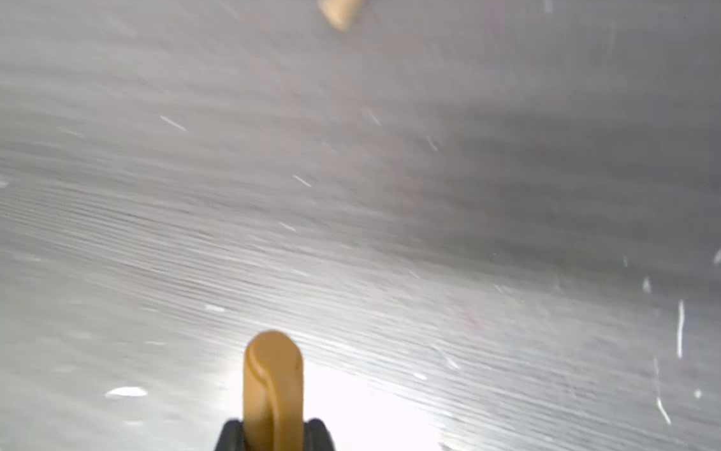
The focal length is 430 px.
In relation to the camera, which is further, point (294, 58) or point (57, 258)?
point (57, 258)

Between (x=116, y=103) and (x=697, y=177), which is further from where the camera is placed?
(x=116, y=103)

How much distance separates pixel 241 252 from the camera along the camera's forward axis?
19.2cm

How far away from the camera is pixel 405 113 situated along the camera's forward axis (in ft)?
0.588

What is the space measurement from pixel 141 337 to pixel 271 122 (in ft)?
0.395

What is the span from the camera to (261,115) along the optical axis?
0.187m

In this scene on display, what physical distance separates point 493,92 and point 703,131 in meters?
0.065

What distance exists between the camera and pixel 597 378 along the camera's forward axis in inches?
6.97

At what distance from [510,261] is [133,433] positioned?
0.632 feet

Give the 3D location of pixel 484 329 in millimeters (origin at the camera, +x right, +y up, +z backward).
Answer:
(45, -37, -181)

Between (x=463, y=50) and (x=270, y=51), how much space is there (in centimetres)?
8.0

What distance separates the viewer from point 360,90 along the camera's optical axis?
18.1 centimetres

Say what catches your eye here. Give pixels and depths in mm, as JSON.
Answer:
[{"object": "orange-brown pen cap", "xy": [272, 372], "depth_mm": 82}]

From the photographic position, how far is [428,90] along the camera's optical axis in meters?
0.178

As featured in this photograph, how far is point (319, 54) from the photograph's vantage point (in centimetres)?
18.2

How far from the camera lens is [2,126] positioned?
208mm

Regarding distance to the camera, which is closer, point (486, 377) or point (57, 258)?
point (486, 377)

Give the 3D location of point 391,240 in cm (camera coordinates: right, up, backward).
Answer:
(1.1, -0.5, -18.3)
